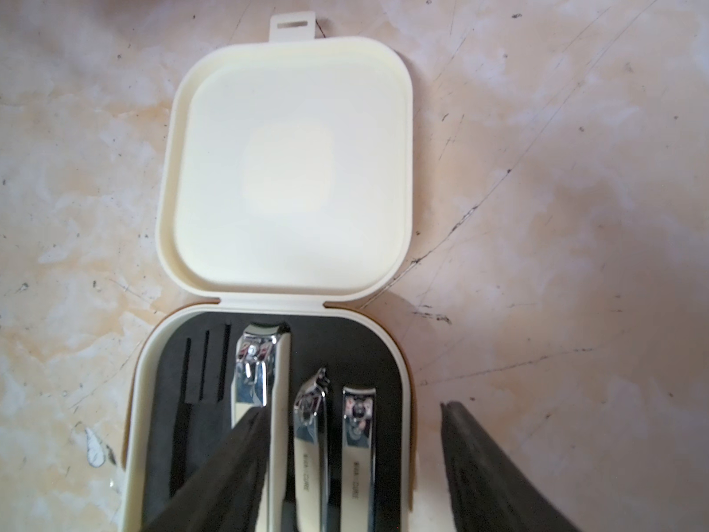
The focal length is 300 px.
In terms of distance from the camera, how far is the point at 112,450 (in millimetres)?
130

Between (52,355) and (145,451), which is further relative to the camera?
(52,355)

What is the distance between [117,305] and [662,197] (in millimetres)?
245

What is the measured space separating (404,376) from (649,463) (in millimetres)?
98

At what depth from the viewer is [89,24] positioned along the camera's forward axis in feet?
0.54

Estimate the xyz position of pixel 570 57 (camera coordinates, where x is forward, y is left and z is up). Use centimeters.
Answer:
(13.9, -10.0, 9.0)

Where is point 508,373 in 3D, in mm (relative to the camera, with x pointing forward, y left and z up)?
(123, -62, -41)

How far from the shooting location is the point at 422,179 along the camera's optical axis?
135mm

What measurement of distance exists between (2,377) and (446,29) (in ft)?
0.87

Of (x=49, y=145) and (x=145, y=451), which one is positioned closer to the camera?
(x=145, y=451)

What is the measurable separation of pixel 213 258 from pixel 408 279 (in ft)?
0.29

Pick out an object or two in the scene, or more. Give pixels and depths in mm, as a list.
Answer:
- lid [291,175]: 137 mm
- large clipper [252,369]: 109 mm
- angled clipper [309,415]: 110 mm
- small clipper [358,415]: 108 mm
- open cream case [142,392]: 118 mm
- black tray [360,341]: 114 mm

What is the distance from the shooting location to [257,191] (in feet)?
0.45

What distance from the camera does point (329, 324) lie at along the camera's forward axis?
116 millimetres

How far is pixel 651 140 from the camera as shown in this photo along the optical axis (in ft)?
0.43

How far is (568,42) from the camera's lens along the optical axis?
0.14 metres

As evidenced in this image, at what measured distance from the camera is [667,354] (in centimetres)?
11.9

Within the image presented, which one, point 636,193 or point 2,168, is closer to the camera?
point 636,193
